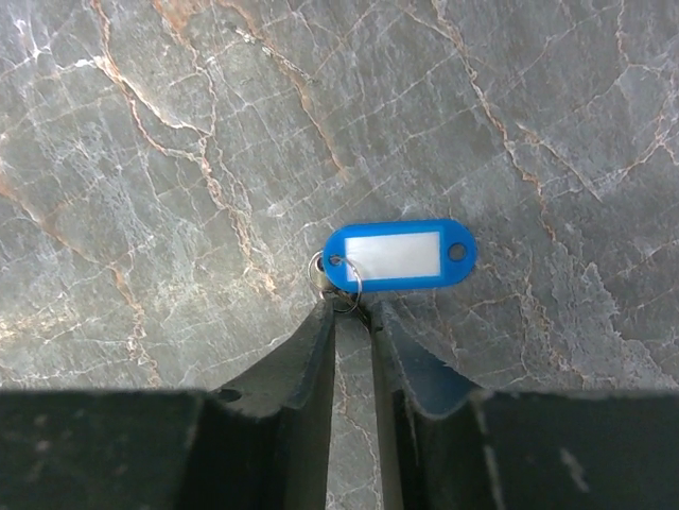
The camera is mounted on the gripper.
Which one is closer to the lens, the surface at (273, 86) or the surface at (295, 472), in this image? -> The surface at (295, 472)
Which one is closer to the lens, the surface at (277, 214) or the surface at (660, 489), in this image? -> The surface at (660, 489)
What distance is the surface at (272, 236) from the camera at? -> 0.151 metres
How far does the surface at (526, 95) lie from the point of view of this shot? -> 0.136 metres
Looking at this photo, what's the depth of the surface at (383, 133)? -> 0.141 metres
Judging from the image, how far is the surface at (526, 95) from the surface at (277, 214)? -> 0.085 metres
